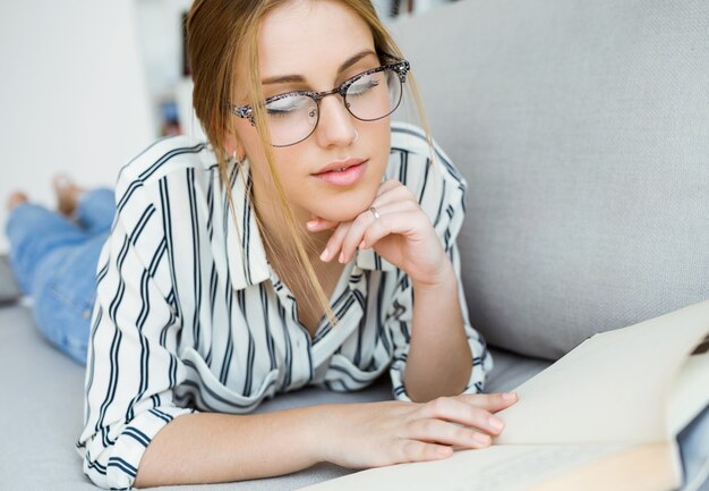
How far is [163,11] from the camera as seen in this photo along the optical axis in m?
3.50

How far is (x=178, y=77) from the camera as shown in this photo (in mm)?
3480

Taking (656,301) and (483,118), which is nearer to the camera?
(656,301)

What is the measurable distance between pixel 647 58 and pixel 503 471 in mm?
587

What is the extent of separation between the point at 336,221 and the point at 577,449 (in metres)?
0.45

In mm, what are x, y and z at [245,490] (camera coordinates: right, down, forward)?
(-120, 269, 757)

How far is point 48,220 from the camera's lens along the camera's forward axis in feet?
6.10

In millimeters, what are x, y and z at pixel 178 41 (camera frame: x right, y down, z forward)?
(-878, -1016, 3428)

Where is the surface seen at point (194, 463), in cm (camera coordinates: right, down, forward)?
(-18, 24, 77)

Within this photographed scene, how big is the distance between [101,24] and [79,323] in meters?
3.01

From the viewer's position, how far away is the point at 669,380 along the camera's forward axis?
476mm

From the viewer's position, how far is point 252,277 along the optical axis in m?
0.93

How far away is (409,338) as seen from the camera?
41.2 inches

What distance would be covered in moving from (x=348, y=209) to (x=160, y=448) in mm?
351

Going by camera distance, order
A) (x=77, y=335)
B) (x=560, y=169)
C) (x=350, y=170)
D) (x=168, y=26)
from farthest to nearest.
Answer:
(x=168, y=26)
(x=77, y=335)
(x=560, y=169)
(x=350, y=170)

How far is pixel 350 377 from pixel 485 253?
11.0 inches

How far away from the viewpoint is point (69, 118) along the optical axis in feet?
13.0

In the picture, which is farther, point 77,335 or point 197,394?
point 77,335

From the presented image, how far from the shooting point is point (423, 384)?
3.14 ft

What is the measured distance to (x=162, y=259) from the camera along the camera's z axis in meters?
0.87

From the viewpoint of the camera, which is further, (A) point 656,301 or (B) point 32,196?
(B) point 32,196

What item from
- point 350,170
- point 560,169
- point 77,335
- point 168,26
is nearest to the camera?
point 350,170

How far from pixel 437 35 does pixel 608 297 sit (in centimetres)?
57
